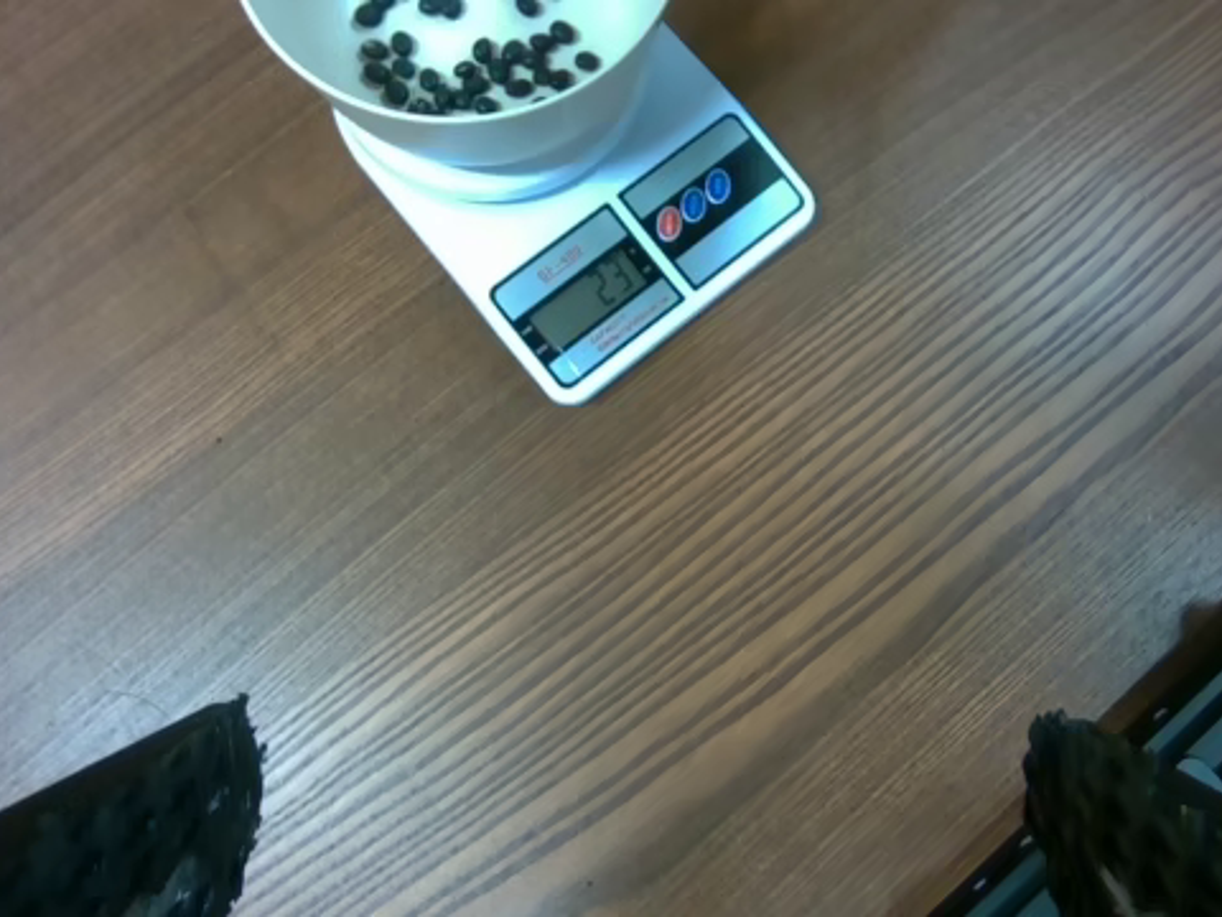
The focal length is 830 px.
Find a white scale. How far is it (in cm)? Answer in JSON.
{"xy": [589, 266], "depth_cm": 36.2}
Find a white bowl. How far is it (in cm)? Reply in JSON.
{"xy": [543, 136], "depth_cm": 30.9}
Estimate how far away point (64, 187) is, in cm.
38.4
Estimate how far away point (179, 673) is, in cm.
34.8
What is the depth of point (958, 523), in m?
0.37
